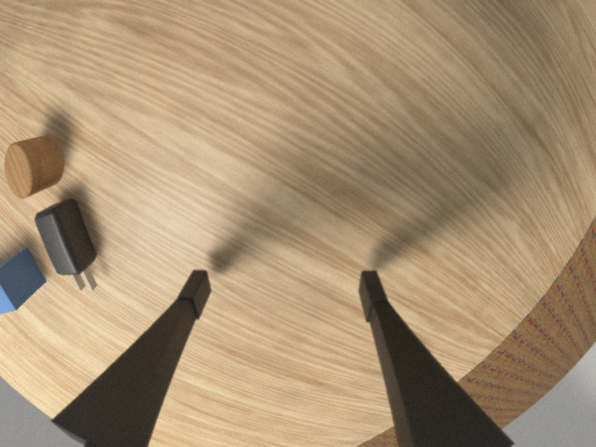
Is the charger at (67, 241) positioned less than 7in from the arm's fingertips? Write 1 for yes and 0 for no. 1
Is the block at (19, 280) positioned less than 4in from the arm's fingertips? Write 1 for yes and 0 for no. 0
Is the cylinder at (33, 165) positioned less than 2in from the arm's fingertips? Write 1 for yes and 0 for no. 0
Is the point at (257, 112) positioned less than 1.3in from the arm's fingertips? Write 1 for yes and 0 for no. 0
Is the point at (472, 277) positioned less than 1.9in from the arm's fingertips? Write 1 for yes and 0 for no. 0
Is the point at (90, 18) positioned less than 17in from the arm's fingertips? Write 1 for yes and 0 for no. 1
